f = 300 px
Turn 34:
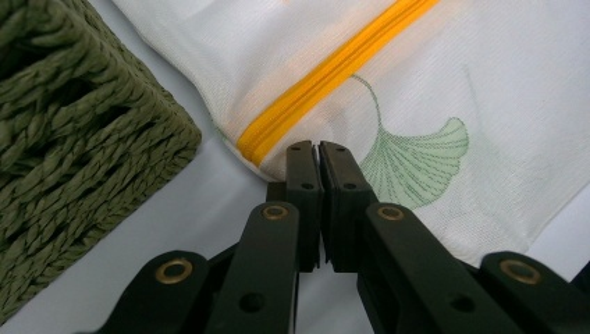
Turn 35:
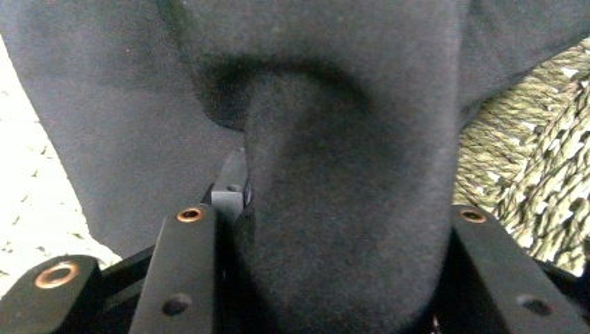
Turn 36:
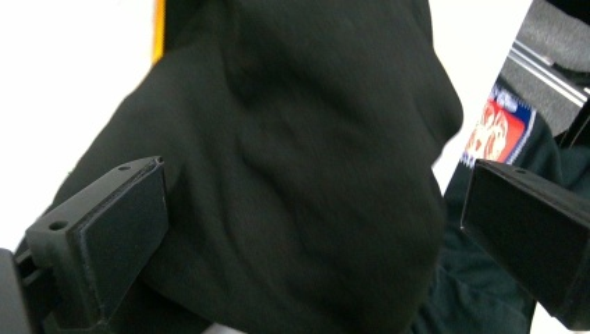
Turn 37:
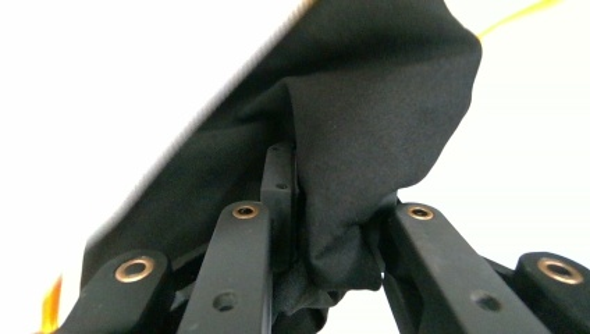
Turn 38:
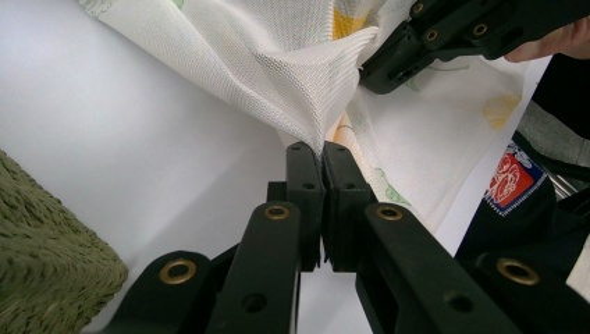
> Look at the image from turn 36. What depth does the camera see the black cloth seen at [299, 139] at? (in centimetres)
Close to 10.9 centimetres.
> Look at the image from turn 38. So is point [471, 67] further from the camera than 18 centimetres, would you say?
yes
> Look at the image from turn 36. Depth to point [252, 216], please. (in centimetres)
Depth: 10.8 centimetres.
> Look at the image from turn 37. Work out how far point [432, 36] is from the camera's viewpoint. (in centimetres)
Estimated at 7.4 centimetres.
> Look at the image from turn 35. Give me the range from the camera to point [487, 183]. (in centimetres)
The camera is 12.9 centimetres from point [487, 183].
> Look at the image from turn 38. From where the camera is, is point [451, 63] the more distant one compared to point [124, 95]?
yes
